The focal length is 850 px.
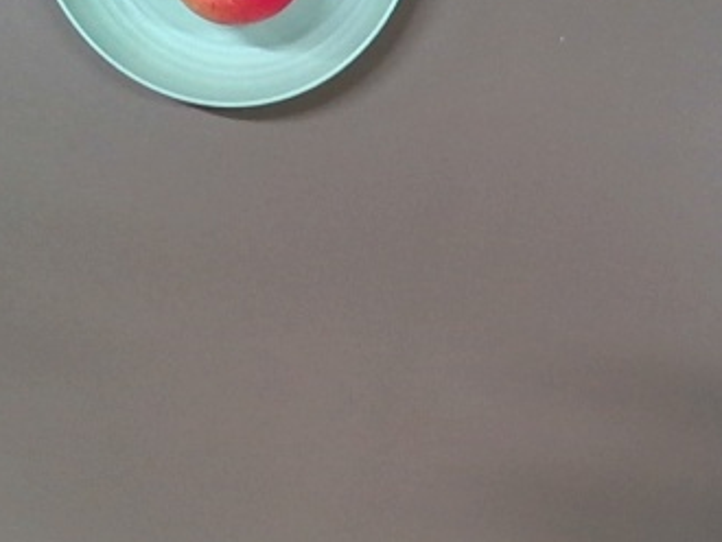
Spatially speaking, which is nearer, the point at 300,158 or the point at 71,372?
the point at 300,158

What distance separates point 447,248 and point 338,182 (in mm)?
80

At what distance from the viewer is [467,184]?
531 millimetres

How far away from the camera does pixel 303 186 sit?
54.3 cm

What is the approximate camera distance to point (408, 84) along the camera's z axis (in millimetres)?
525

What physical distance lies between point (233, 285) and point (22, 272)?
0.464 feet

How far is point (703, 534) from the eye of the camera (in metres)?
0.546

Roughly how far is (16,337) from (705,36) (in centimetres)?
48.3

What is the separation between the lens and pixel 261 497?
0.582m

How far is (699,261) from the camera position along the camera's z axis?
0.520 m

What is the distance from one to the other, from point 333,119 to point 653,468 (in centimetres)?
30.8

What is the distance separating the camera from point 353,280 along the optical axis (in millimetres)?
549

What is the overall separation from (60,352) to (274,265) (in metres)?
0.161

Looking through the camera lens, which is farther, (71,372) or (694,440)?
(71,372)

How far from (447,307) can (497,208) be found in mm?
71

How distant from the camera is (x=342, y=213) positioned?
54.3 cm

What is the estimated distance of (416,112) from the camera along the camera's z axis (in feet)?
1.731

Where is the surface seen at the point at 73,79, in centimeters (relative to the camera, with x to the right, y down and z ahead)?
(-18.0, -12.0, 55.1)

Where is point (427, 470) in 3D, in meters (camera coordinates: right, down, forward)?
(0.045, 0.135, 0.564)

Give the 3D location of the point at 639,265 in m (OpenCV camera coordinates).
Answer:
(0.176, -0.004, 0.525)
